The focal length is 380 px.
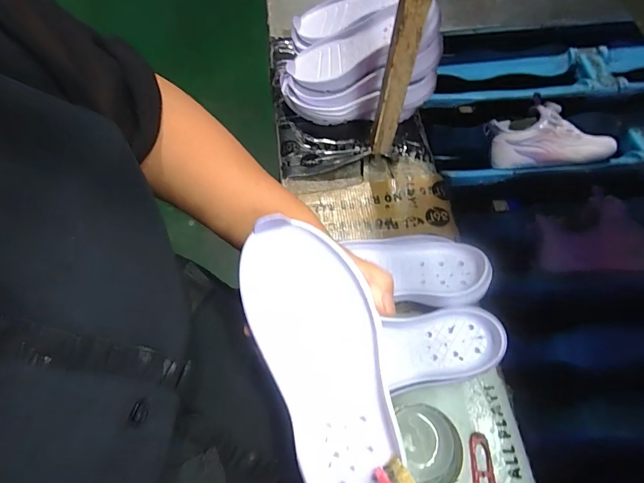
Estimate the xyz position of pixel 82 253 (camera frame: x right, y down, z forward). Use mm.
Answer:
(-122, 6, 186)

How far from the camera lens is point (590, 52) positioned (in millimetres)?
798

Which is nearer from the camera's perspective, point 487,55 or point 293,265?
point 293,265

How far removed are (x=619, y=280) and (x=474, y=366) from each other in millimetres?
314

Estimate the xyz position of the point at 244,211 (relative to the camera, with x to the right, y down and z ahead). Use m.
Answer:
(-0.069, -0.026, 0.330)

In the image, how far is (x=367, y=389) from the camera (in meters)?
0.266

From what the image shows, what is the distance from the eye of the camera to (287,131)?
0.617 metres

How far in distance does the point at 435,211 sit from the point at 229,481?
437 mm

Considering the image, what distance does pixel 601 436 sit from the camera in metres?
0.474

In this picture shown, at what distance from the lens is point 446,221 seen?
55.0 centimetres

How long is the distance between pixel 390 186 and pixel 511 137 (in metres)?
0.242

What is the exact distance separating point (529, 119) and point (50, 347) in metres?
0.731

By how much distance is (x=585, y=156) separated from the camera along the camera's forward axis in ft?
2.110

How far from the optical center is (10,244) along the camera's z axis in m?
0.164

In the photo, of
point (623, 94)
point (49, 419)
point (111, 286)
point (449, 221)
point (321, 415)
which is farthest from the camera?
point (623, 94)

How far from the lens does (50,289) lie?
0.169 meters

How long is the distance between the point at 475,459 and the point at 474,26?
2.435 feet

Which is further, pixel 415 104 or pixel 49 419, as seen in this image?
pixel 415 104

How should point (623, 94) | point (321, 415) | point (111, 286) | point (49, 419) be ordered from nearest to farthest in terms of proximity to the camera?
point (49, 419)
point (111, 286)
point (321, 415)
point (623, 94)

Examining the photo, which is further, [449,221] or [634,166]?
[634,166]

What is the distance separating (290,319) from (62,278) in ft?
0.474

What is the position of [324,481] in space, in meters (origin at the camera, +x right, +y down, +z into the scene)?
(0.001, 0.173, 0.262)

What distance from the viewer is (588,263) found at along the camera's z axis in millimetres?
558
